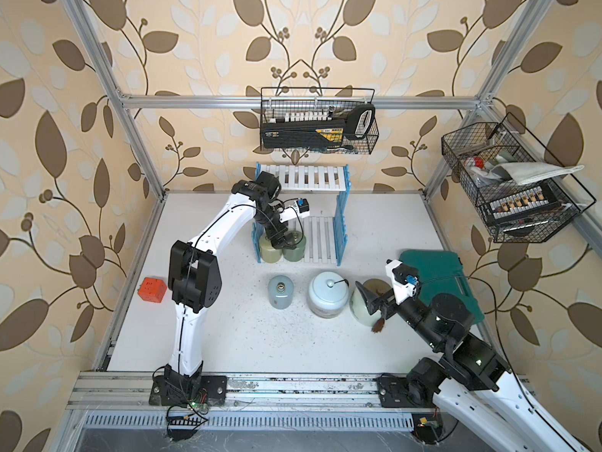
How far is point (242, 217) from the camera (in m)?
0.63
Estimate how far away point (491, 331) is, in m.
0.91
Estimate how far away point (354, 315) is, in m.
0.88
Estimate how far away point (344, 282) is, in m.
0.84
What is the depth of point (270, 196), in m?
0.77
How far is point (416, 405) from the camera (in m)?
0.72
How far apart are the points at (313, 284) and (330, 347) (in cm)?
19.6
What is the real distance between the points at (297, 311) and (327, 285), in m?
0.15
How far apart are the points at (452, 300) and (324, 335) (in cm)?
43.0
